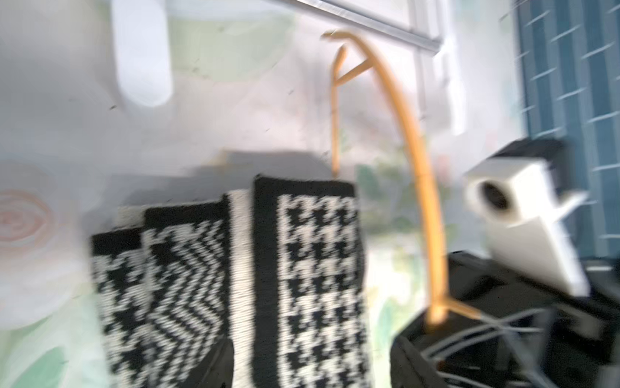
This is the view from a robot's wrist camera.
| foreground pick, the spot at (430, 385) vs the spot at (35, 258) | The spot at (430, 385). |
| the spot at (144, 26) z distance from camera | 17.2 cm. |
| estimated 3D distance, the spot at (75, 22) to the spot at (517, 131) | 66.9 cm. |
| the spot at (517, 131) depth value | 50.5 cm. |
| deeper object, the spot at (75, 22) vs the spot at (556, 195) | The spot at (75, 22). |
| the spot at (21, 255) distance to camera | 15.4 cm. |
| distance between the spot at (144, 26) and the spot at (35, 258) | 15.7 cm. |
